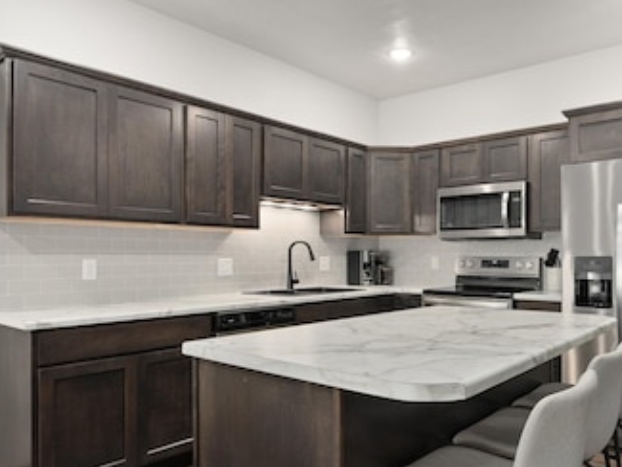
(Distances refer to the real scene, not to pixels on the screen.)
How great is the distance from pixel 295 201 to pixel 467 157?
1.55 m

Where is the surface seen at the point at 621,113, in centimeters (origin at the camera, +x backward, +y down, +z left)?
(-350, -78, -206)

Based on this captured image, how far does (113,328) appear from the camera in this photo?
279 cm

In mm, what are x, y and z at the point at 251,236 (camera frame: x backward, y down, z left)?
(-4362, 38, 447)

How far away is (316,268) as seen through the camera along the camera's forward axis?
494 centimetres

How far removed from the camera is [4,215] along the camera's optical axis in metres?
2.84

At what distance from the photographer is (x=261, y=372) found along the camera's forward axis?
1544 mm

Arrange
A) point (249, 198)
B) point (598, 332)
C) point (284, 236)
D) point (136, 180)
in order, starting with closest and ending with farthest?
point (598, 332), point (136, 180), point (249, 198), point (284, 236)

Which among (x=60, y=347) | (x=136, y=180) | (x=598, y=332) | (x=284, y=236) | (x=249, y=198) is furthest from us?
(x=284, y=236)

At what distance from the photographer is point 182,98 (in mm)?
3489

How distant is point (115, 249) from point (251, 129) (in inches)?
49.0

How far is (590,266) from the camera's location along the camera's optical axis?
3.38 metres

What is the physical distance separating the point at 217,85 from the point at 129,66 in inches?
26.9

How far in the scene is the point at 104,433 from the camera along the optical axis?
8.96 feet

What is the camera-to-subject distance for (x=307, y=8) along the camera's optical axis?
3676 mm

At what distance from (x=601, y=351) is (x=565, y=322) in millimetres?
1366

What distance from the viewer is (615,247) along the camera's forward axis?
3255mm

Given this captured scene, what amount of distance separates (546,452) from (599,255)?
2621 mm

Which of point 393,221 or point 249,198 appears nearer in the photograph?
point 249,198

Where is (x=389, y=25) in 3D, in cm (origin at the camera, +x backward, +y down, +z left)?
(-387, -143, -56)

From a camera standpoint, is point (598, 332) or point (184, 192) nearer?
point (598, 332)

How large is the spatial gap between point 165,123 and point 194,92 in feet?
2.21

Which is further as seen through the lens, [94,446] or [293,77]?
[293,77]
